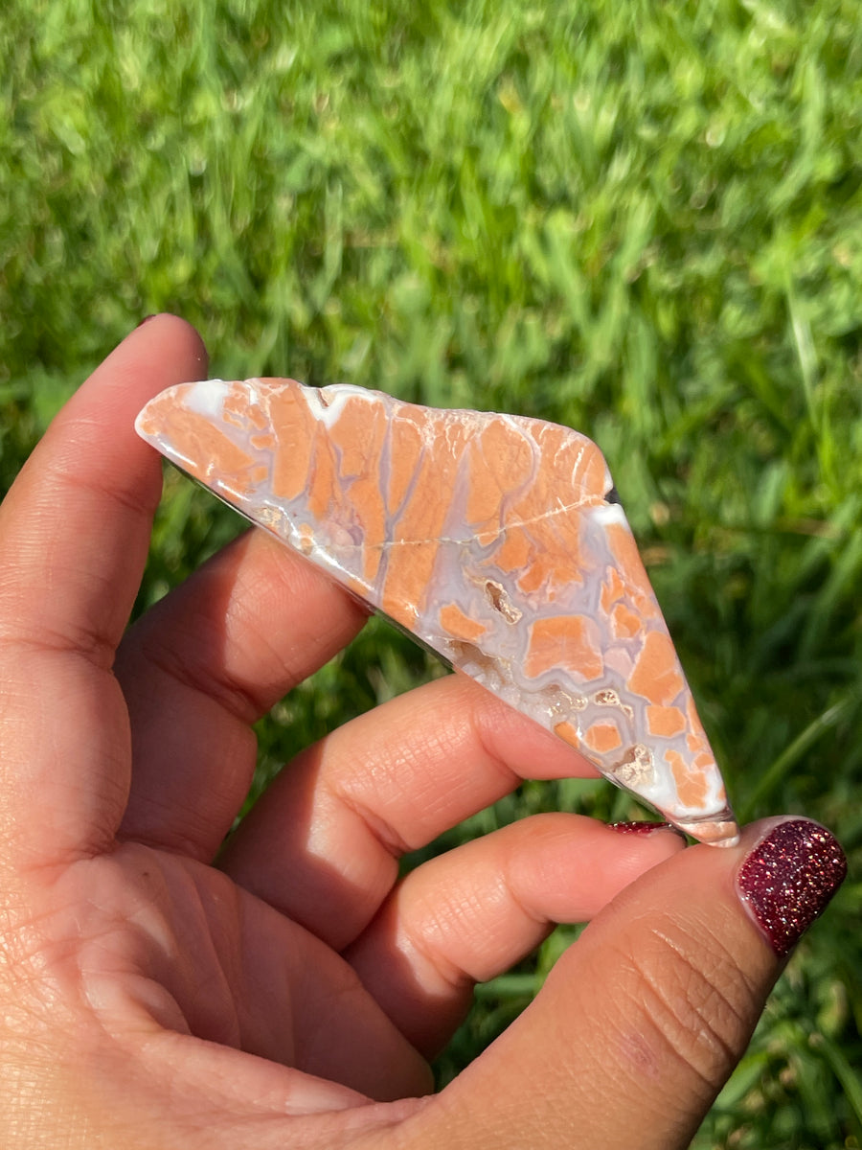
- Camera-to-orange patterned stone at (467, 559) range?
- around 0.184 meters
